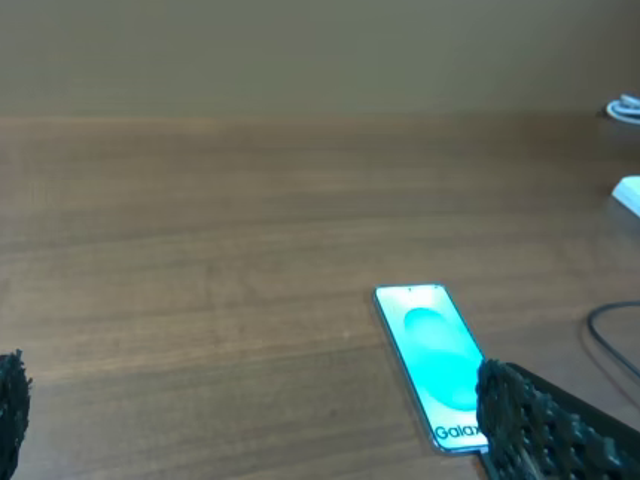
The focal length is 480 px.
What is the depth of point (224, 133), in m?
0.63
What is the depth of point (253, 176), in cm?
55.8
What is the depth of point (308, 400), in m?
0.35
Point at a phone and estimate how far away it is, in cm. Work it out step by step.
Pixel: (435, 345)
Endpoints: (411, 285), (478, 450)
Size in the image = √((478 − 411)² + (450 − 285)²) = 178 px
True size ≈ 14.4 cm
Distance from the camera = focal length × true size / size in the image = 480 × 14.4 / 178 = 38.8 cm
